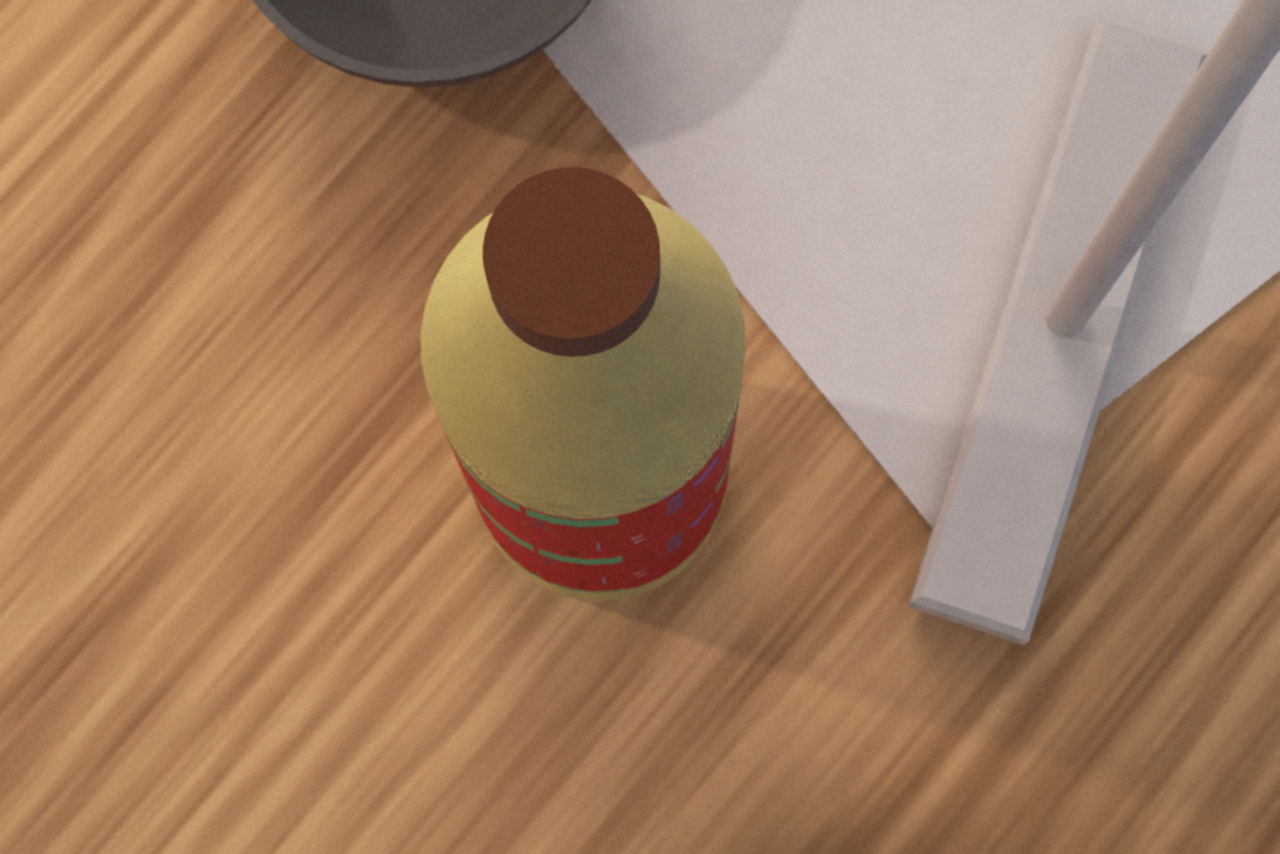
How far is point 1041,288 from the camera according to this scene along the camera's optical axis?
583 mm

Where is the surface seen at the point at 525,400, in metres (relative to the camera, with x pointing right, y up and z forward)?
(-0.021, 0.005, 0.423)

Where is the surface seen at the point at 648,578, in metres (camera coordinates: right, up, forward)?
(0.002, -0.036, 0.560)

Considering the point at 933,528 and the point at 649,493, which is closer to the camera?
the point at 649,493

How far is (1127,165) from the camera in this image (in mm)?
589

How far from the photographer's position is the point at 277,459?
1.934ft

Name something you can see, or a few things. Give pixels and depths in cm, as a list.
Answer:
- bottle (588, 381): 41.5 cm

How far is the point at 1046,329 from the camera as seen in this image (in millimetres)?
581

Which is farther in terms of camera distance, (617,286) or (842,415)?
(842,415)

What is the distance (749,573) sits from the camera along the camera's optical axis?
58.2 cm

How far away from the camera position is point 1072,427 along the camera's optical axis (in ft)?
1.89

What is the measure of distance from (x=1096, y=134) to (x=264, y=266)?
21.6 cm

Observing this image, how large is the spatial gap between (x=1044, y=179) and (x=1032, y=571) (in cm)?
10.4

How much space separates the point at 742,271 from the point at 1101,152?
0.10 metres

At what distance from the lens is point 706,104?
0.61 meters

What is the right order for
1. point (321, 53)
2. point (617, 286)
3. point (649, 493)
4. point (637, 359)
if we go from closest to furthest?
1. point (617, 286)
2. point (637, 359)
3. point (649, 493)
4. point (321, 53)

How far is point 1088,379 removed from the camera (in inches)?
22.75

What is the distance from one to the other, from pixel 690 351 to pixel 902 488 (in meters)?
0.17
